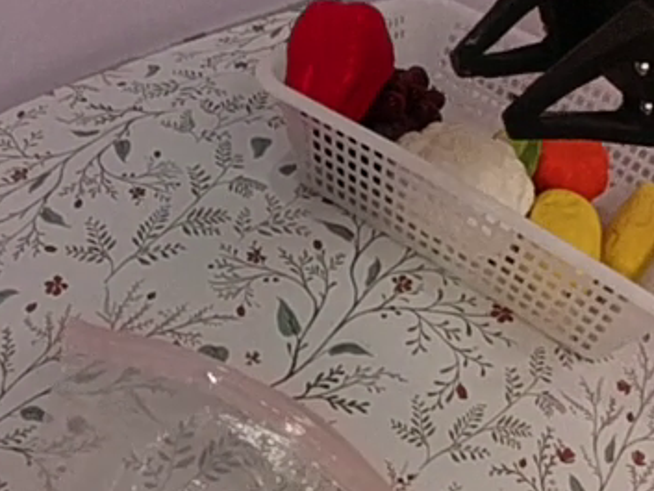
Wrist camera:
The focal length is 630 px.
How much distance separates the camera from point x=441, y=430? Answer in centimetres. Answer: I'd estimate 36.7 cm.
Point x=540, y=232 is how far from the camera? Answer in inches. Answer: About 13.6 in from the camera.
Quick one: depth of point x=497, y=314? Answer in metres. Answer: About 0.441 m.
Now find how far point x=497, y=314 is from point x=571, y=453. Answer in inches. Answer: Roughly 4.6 in.
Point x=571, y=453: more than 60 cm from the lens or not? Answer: No
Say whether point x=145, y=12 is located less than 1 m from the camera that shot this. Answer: Yes
